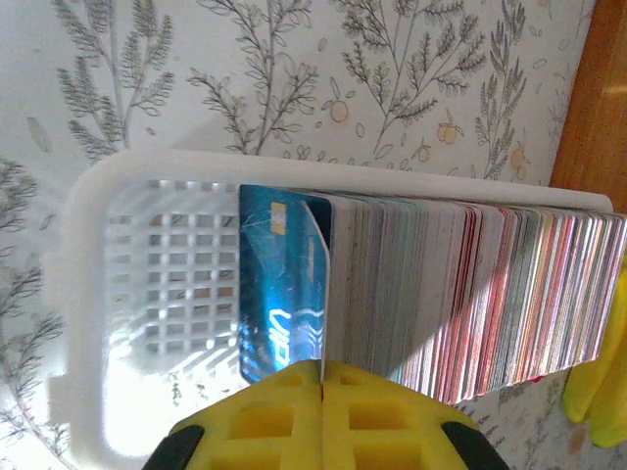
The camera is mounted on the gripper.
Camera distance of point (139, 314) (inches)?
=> 5.7 inches
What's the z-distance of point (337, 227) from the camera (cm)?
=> 10.5 centimeters
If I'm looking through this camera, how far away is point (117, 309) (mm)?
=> 141 millimeters
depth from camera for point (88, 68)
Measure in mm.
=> 122 millimeters
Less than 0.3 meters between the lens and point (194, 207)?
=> yes
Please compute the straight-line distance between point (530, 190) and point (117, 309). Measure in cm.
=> 18.8 centimeters
